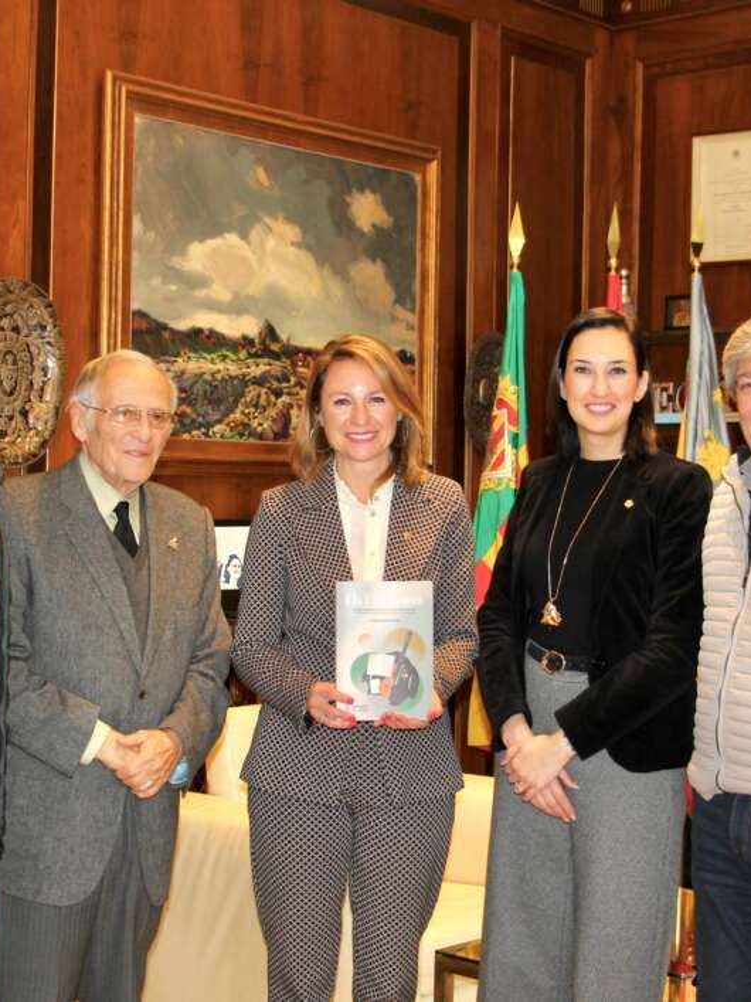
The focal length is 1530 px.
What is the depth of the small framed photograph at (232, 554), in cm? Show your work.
Endpoints: (232, 525), (233, 590)
Actual span ≈ 22.8 cm
Apparent span = √((233 − 232)² + (590 − 525)²) = 65 px
Distance = focal length × actual span / apparent span = 1530 × 22.8 / 65 = 536.7 cm
